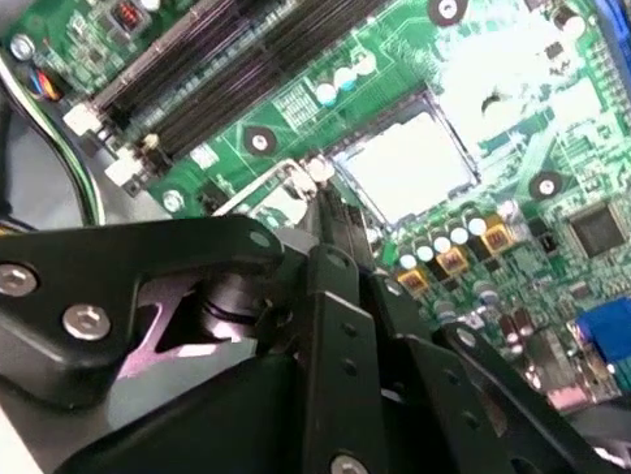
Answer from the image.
Depth-wise, which is further back, the spot at 102,395 or the spot at 298,262? the spot at 298,262
Guess how far the spot at 341,224 is from the lens. In centimeters, please. approx. 15.1cm
Which is nearest the camera out of the spot at 285,386 and the spot at 172,72? the spot at 285,386
Tell me which of the spot at 289,197 and the spot at 308,432 is more distant from the lens. the spot at 289,197
what is distance between the spot at 102,395 and the spot at 172,72
In centimeters, please. approx. 12.5cm
